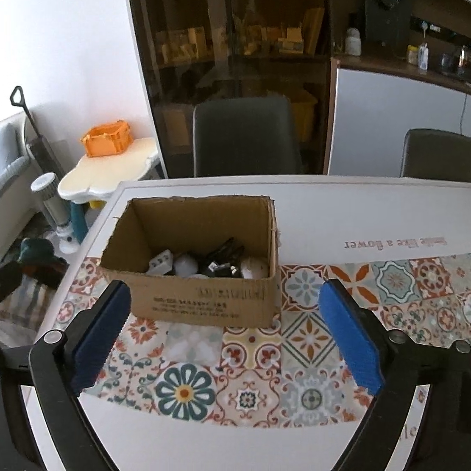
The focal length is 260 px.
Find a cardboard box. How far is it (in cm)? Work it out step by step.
Position in the image: (182, 224)
Opposite edges: (188, 197), (188, 323)
Size in the image = 323 - 197 = 126 px
Physical size ~ 19.6 cm
Depth = focal length * physical size / size in the image = 260 * 19.6 / 126 = 40.4 cm
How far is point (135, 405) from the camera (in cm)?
29.4
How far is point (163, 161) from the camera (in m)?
1.34
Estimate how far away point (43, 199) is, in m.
1.32
